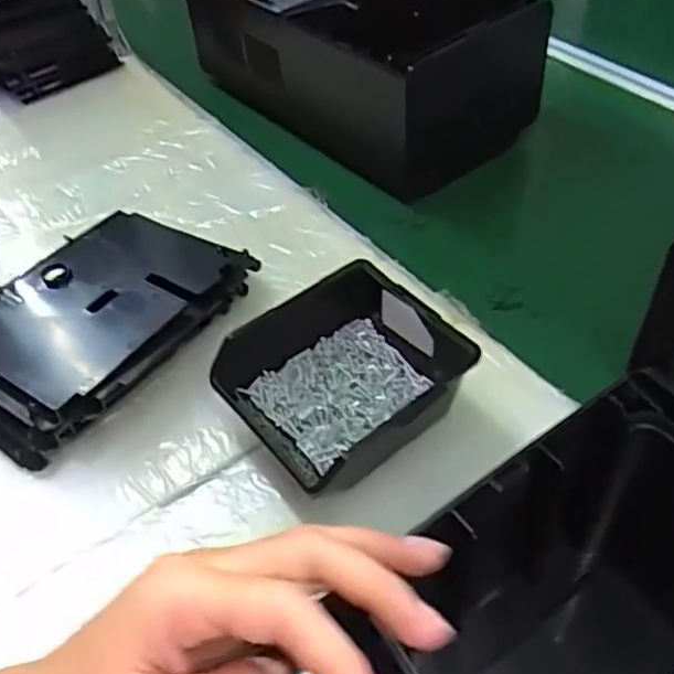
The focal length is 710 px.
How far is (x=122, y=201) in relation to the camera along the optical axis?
0.652m

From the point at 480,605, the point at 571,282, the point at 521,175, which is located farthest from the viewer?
the point at 571,282

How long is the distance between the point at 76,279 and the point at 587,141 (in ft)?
2.516

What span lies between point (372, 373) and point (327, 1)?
1.379ft

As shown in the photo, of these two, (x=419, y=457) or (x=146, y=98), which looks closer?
(x=419, y=457)

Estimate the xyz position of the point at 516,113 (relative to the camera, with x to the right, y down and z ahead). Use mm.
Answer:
(173, -215, 663)

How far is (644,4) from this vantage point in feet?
4.059

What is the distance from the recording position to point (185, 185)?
0.671 meters

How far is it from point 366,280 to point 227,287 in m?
0.103

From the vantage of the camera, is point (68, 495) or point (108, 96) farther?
point (108, 96)

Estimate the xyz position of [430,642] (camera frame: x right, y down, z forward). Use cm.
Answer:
(2.9, 9.3, 22.1)

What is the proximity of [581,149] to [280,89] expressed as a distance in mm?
489

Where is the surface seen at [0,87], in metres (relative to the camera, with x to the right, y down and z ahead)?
(-0.388, -0.288, 0.814)

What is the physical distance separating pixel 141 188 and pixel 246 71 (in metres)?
0.204

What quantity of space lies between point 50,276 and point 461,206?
15.86 inches

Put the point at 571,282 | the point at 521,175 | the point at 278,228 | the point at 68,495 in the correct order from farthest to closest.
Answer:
the point at 571,282 > the point at 521,175 > the point at 278,228 > the point at 68,495

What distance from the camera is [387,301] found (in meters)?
0.478

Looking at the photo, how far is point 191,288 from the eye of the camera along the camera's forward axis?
512 mm

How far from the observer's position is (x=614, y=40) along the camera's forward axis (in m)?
1.304

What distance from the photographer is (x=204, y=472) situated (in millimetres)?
458

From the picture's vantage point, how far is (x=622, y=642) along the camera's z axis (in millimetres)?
476

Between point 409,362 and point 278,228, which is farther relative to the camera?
point 278,228

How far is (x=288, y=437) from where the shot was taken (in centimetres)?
45.5
